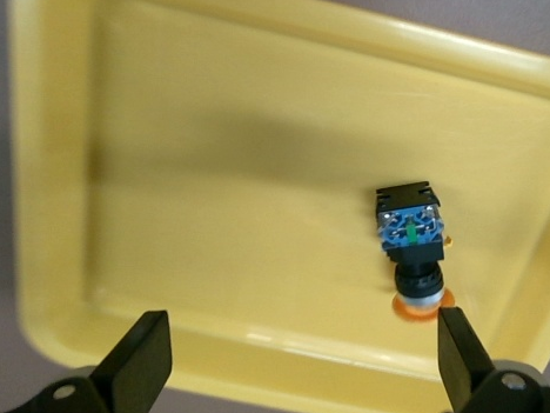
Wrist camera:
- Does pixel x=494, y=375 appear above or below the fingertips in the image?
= below
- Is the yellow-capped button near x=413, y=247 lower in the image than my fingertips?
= no
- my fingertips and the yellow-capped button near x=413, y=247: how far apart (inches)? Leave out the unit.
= 4.2
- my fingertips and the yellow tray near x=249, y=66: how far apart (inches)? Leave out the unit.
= 5.5
